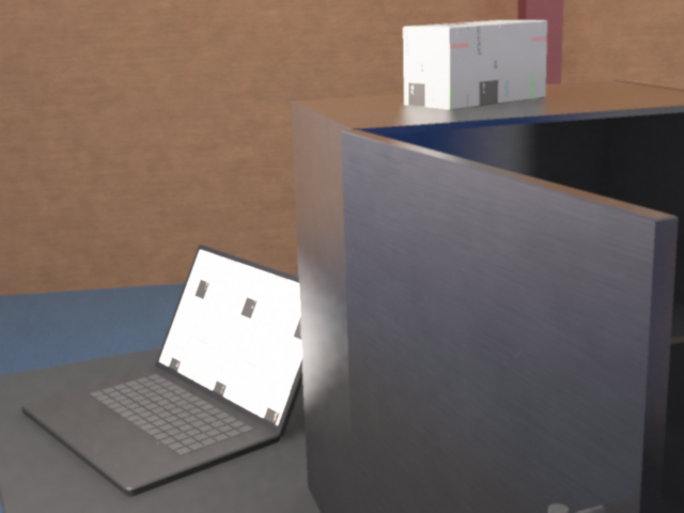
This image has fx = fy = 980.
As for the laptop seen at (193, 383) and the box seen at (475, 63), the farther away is the laptop.
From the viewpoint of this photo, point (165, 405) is 54.1 inches away.
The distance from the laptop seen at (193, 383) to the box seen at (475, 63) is 28.2 inches.
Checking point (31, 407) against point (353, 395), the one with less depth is point (353, 395).
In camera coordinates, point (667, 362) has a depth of 19.9 inches.
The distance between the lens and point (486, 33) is 36.8 inches.
